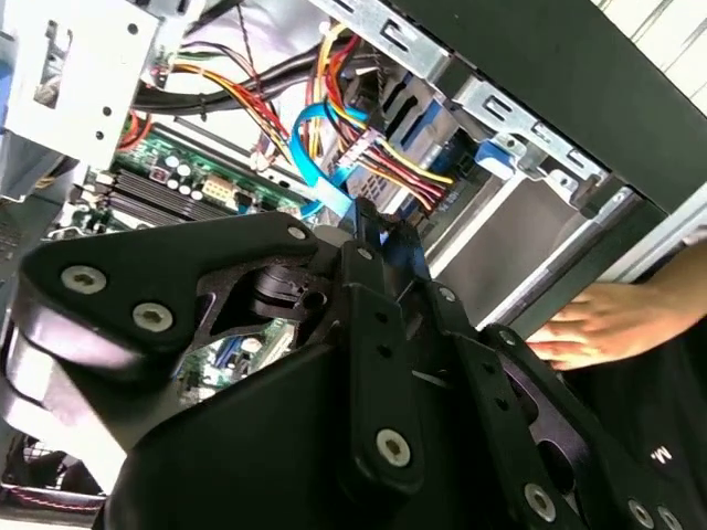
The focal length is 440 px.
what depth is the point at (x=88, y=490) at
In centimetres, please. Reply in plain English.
Relative to the camera, the point at (x=88, y=490) sits at a depth of 33.0 cm.
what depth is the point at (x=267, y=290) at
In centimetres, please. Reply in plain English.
Relative to the camera, the point at (x=267, y=290) sits at a depth of 10.8 cm.
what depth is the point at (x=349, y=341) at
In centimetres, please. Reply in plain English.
Relative to the camera, the point at (x=349, y=341) sits at a depth of 8.4 cm.
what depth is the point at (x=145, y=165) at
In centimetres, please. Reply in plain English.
Relative to the camera, the point at (x=145, y=165) sits at a depth of 31.6 cm.
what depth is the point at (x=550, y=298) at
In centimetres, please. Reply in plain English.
Relative to the camera, the point at (x=550, y=298) sits at a depth of 22.3 cm.
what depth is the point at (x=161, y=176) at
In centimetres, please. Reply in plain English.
Relative to the camera, the point at (x=161, y=176) sits at a depth of 31.6 cm.
